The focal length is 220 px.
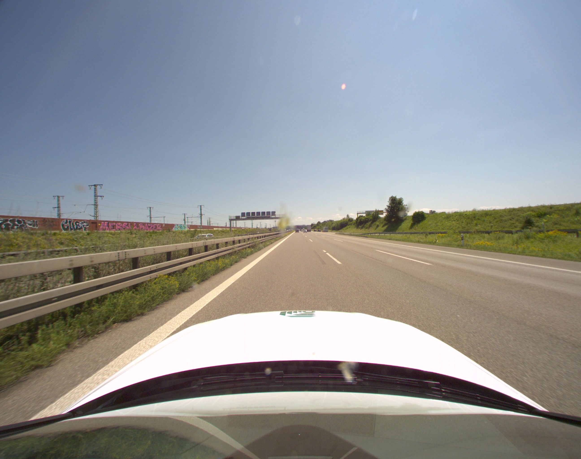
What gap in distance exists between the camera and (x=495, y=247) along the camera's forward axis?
14.1 metres

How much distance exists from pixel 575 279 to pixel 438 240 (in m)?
15.4

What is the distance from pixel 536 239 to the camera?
51.8 feet

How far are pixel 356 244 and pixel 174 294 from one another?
57.6 ft

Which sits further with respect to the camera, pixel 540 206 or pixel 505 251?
pixel 540 206

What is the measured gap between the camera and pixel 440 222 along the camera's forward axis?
45.9 m

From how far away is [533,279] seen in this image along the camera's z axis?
633cm

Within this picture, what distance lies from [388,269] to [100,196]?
2578 inches

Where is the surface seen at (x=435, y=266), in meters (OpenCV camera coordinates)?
(5.52, 1.49, 8.51)

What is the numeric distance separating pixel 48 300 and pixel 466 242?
82.2 ft

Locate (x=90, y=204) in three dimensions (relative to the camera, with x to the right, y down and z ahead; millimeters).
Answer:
(-46915, -5316, 50093)

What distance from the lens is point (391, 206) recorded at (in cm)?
6258

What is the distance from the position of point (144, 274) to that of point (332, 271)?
5.44 meters

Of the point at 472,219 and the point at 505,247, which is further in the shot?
the point at 472,219

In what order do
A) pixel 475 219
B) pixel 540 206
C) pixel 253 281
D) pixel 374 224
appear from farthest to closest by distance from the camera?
pixel 374 224 → pixel 475 219 → pixel 540 206 → pixel 253 281

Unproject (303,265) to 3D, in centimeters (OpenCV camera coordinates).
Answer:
(41, 159, 955)

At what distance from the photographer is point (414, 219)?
54.0 meters

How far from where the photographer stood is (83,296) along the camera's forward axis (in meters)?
3.41

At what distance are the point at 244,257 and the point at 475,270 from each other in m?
10.1

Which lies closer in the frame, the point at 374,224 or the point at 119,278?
the point at 119,278

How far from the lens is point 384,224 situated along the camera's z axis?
70.2m

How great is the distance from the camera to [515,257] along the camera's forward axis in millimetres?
10782

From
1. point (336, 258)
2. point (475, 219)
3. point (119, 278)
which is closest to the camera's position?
point (119, 278)
